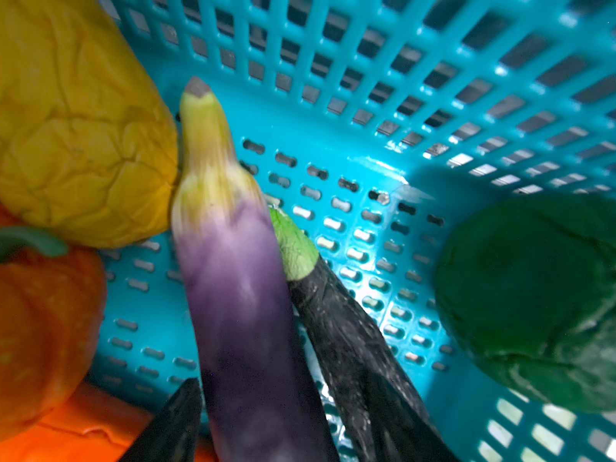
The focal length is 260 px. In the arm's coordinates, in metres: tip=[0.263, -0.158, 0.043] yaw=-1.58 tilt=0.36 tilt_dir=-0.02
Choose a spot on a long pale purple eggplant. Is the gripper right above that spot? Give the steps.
Long pale purple eggplant: pixel (264, 406)
Where the gripper would land: (276, 390)
Error right in the picture ≈ -0.004 m
Error up in the picture ≈ 0.005 m (measured parallel to the ground, though from here the point appears below the landing spot)
Picture right, in the arm's axes = (cos(yaw), sin(yaw)) = (cos(-1.58), sin(-1.58)) = (-0.009, -1.000)
Picture up, in the arm's axes = (-sin(yaw), cos(yaw)) = (1.000, -0.009)
Move = error right · picture right + error up · picture up = -0.004 · (-0.009, -1.000) + 0.005 · (1.000, -0.009) = (0.005, 0.004) m
New position = tip + move = (0.263, -0.158) + (0.005, 0.004) = (0.268, -0.154) m
Length of the move = √(0.005² + 0.004²) = 0.006 m
Lined up (within 0.02 m)? 0.006 < 0.02, so yes
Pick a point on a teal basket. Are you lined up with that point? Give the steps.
Teal basket: pixel (405, 111)
Where the gripper would land: (276, 390)
Error right in the picture ≈ 0.042 m
Error up in the picture ≈ 0.090 m
Picture right, in the arm's axes = (cos(yaw), sin(yaw)) = (cos(-1.58), sin(-1.58)) = (-0.009, -1.000)
Picture up, in the arm's axes = (-sin(yaw), cos(yaw)) = (1.000, -0.009)
Move = error right · picture right + error up · picture up = 0.042 · (-0.009, -1.000) + 0.090 · (1.000, -0.009) = (0.090, -0.043) m
New position = tip + move = (0.263, -0.158) + (0.090, -0.043) = (0.353, -0.201) m
Length of the move = √(0.090² + (-0.043)²) = 0.100 m
Lined up (within 0.02 m)? 0.100 ≥ 0.02, so no
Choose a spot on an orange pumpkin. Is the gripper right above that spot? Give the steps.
Orange pumpkin: pixel (2, 324)
Where the gripper would land: (276, 390)
Error right in the picture ≈ -0.064 m
Error up in the picture ≈ 0.035 m
Picture right, in the arm's axes = (cos(yaw), sin(yaw)) = (cos(-1.58), sin(-1.58)) = (-0.009, -1.000)
Picture up, in the arm's axes = (-sin(yaw), cos(yaw)) = (1.000, -0.009)
Move = error right · picture right + error up · picture up = -0.064 · (-0.009, -1.000) + 0.035 · (1.000, -0.009) = (0.036, 0.064) m
New position = tip + move = (0.263, -0.158) + (0.036, 0.064) = (0.299, -0.094) m
Length of the move = √(0.036² + 0.064²) = 0.073 m
Lined up (within 0.02 m)? 0.073 ≥ 0.02, so no
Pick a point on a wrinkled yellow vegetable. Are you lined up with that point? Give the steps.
Wrinkled yellow vegetable: pixel (54, 116)
Where the gripper would land: (276, 390)
Error right in the picture ≈ -0.052 m
Error up in the picture ≈ 0.081 m
Picture right, in the arm's axes = (cos(yaw), sin(yaw)) = (cos(-1.58), sin(-1.58)) = (-0.009, -1.000)
Picture up, in the arm's axes = (-sin(yaw), cos(yaw)) = (1.000, -0.009)
Move = error right · picture right + error up · picture up = -0.052 · (-0.009, -1.000) + 0.081 · (1.000, -0.009) = (0.081, 0.051) m
New position = tip + move = (0.263, -0.158) + (0.081, 0.051) = (0.344, -0.107) m
Length of the move = √(0.081² + 0.051²) = 0.096 m
Lined up (within 0.02 m)? 0.096 ≥ 0.02, so no
